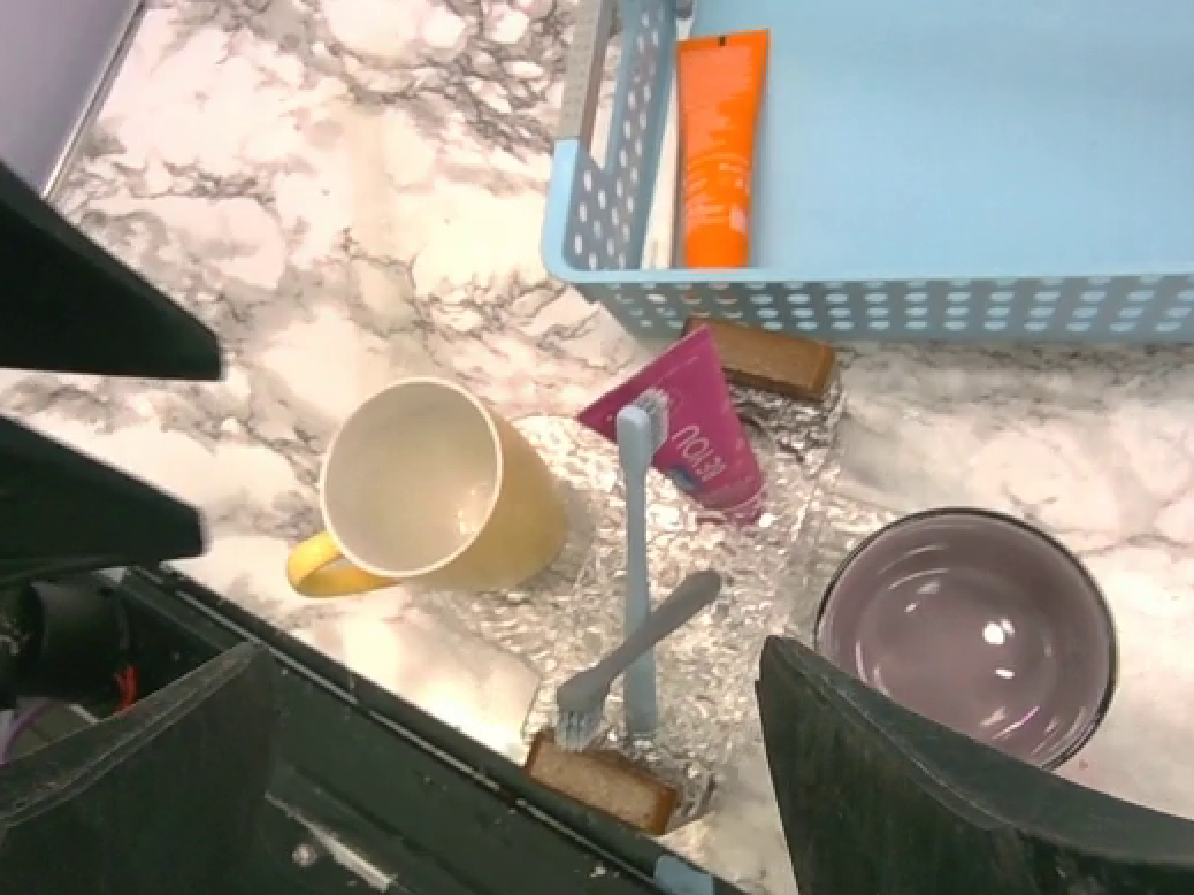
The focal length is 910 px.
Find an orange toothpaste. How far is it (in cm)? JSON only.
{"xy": [721, 67], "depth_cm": 43.5}
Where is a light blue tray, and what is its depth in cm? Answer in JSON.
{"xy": [992, 162], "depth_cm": 39.2}
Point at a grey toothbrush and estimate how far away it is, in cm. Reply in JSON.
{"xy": [583, 691], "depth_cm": 31.3}
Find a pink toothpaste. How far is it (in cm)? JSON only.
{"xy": [707, 454], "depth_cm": 31.0}
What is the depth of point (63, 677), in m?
0.472
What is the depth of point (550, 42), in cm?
49.2
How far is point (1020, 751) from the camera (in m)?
0.300
